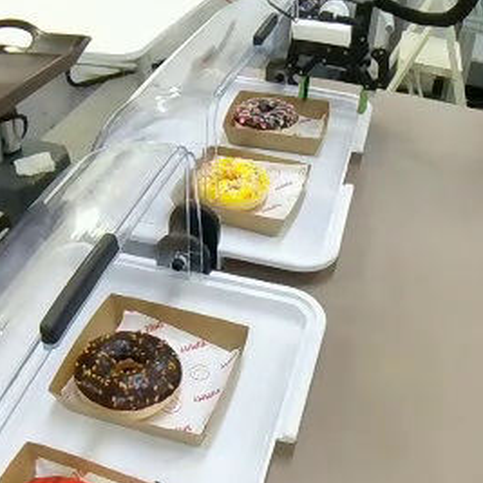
Can you tell whether the chocolate donut seen at [127, 371] is broader than 20 centimeters? Yes or no?

No.

Quick one: depth of the chocolate donut seen at [127, 371]? Answer in centimeters.

54.1

